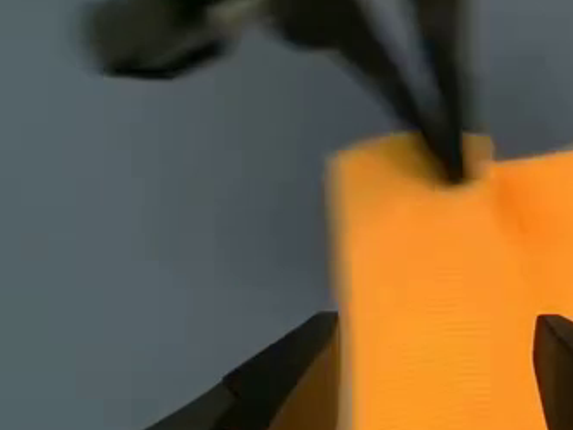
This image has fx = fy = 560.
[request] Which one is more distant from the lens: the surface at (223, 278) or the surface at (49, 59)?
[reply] The surface at (49, 59)
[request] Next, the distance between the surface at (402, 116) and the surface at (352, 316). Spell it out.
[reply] Three inches
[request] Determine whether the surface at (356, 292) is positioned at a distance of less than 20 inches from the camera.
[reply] Yes
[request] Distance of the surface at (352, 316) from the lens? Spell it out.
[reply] Nine inches
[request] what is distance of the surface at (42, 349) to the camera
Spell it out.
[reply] Ten inches
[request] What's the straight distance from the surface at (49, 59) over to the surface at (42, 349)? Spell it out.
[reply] Seven inches
